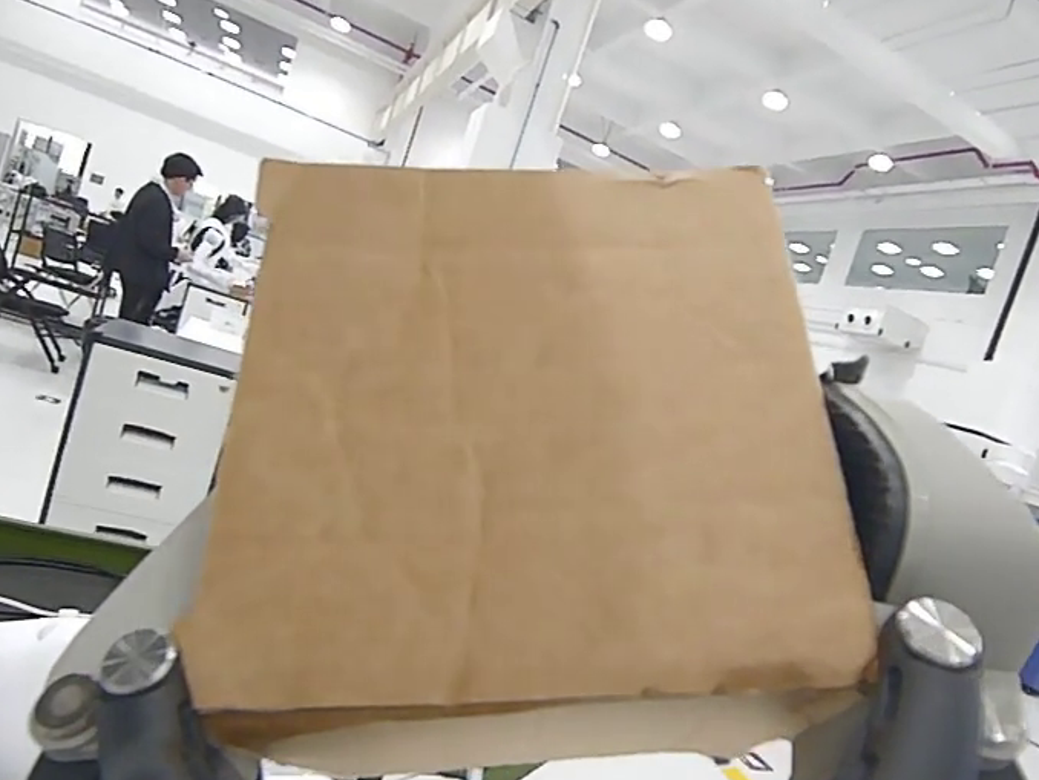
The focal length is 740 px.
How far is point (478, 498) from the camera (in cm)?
8.8
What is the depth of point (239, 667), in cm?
8.0
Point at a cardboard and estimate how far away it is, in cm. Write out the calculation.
Pixel: (530, 500)
Opposite edges: (220, 465), (839, 475)
Apparent span = sqrt((839 - 220)**2 + (475 - 465)**2) = 619 px
Real span ~ 7.5 cm
Distance = focal length * real span / apparent span = 740 * 7.5 / 619 = 9.0 cm
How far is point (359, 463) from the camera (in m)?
0.090
